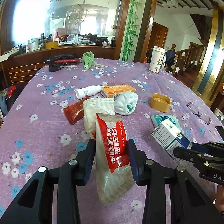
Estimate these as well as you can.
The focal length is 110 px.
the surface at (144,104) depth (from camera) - 33.1 centimetres
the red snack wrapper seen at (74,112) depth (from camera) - 22.4 centimetres
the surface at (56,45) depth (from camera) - 62.6 centimetres
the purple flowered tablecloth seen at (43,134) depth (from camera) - 18.7 centimetres
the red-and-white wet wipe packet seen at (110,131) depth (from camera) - 11.1 centimetres
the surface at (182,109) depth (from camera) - 34.3 centimetres
